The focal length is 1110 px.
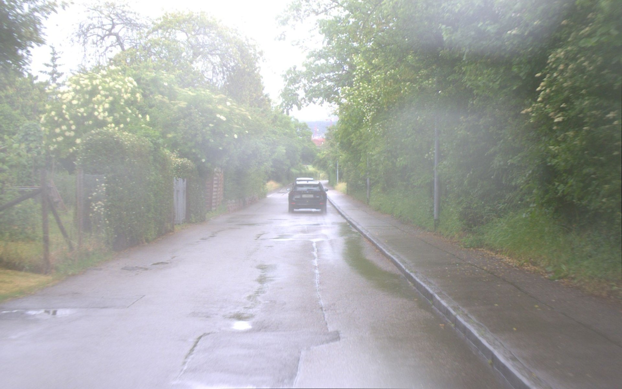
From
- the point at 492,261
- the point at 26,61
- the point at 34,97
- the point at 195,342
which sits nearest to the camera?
the point at 195,342

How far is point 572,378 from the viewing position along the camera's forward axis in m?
7.54

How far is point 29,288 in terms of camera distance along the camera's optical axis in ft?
47.0

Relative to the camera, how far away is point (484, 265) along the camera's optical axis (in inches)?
646

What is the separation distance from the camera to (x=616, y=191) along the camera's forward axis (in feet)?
40.0

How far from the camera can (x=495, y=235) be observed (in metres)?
19.7

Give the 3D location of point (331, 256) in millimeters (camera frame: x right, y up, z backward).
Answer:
(413, -1223, -20645)

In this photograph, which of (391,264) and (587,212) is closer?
(587,212)

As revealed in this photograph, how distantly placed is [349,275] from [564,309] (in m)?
6.13

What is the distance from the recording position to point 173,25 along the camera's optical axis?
5276 centimetres

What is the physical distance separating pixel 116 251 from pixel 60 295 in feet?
19.5

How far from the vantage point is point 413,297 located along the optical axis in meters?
13.9

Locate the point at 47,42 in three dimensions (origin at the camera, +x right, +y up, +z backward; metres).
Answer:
(-3.01, 1.69, -12.77)

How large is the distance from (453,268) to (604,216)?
2.42 metres

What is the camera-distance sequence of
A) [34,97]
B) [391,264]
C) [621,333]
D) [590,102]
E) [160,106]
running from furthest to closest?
[34,97] > [160,106] > [391,264] > [590,102] > [621,333]

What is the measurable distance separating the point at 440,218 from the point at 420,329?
17.7 m

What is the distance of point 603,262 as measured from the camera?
13.1 m

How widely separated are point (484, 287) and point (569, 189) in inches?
97.2

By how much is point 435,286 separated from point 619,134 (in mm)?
3502

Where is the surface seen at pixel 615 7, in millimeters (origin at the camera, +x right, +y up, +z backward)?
(2900, 1721, -10493)

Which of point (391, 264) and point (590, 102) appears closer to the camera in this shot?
point (590, 102)

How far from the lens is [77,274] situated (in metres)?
16.5

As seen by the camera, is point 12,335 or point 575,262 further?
point 575,262
